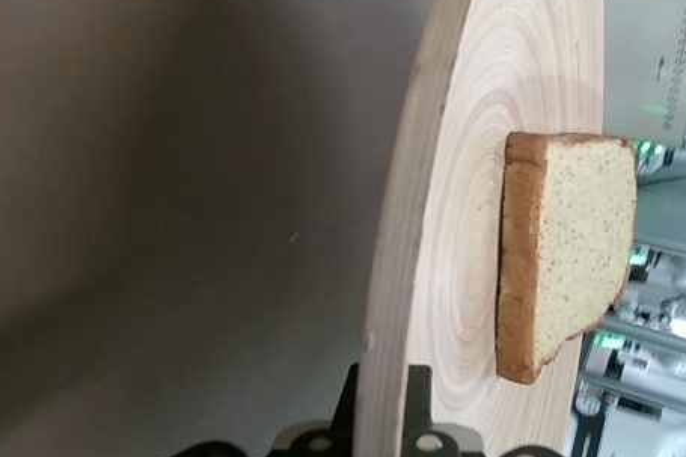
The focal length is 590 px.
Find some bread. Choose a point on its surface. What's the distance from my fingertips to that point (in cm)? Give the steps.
Where the fingertips would meet: at (388, 399), depth: about 16.4 cm
Bread: at (569, 183), depth: about 24.8 cm
Ahead = object depth - fingertip depth = 24.8 - 16.4 = 8.4 cm
Right of the fingertips: about 7.1 cm
Down from the fingertips: about -6.0 cm
Distance = sqrt(ahead^2 + right^2 + down^2) = sqrt(8.4^2 + 7.1^2 + (-6.0)^2) = 12.5 cm
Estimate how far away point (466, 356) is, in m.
0.219
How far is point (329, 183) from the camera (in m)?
0.321
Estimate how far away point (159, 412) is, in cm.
23.4
